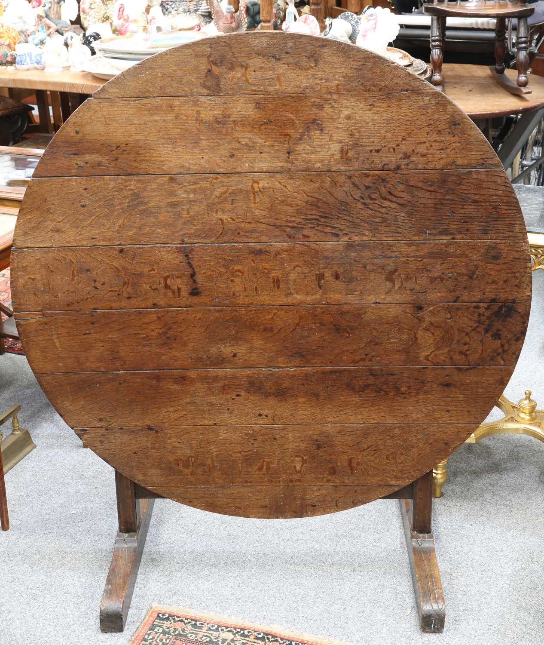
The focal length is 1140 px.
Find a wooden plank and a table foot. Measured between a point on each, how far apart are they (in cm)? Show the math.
Wooden plank: at (267, 274), depth ≈ 249.5 cm
Table foot: at (124, 572), depth ≈ 282.4 cm
Difference in the image plane ≈ 80.3 cm
Depth difference = 282.4 - 249.5 = 32.9 cm
Straight-line distance = sqrt(difference in the image plane^2 + depth difference^2) = sqrt(80.3^2 + 32.9^2) = 86.8 cm
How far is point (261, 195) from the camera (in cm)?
243.9
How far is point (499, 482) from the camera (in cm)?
325.7
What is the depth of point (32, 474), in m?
3.322
